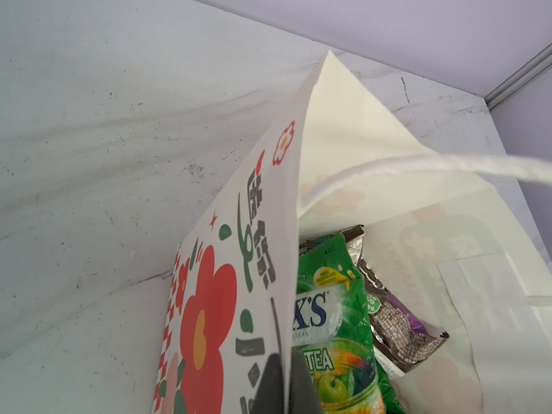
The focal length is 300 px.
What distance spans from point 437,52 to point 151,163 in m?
0.64

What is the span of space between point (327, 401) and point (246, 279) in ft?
0.37

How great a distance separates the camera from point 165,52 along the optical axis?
44.7 cm

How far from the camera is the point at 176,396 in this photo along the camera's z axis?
0.18m

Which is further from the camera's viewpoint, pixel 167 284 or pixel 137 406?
pixel 167 284

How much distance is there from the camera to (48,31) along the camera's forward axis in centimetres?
39.5

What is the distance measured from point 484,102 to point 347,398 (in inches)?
32.38

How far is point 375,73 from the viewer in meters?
0.61

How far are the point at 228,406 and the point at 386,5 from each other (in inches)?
25.88

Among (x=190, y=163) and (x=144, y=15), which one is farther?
(x=144, y=15)

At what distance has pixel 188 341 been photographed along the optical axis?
178 millimetres

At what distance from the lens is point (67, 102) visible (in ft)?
1.21

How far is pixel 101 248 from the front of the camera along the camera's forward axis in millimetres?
321

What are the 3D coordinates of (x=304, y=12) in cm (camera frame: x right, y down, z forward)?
(5.5, -34.7, 56.4)

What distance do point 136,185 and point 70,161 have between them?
72 millimetres

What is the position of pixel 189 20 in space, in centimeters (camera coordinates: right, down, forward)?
(-13.9, -28.4, 48.9)

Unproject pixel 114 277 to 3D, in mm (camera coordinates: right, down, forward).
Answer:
(-163, 67, 315)

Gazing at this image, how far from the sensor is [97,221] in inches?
12.98

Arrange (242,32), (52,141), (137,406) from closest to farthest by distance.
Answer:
(137,406)
(52,141)
(242,32)

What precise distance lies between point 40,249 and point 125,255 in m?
0.07

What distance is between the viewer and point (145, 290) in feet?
1.05

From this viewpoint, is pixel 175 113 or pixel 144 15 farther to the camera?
pixel 144 15

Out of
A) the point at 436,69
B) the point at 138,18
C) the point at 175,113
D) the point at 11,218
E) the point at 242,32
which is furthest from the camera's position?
the point at 436,69
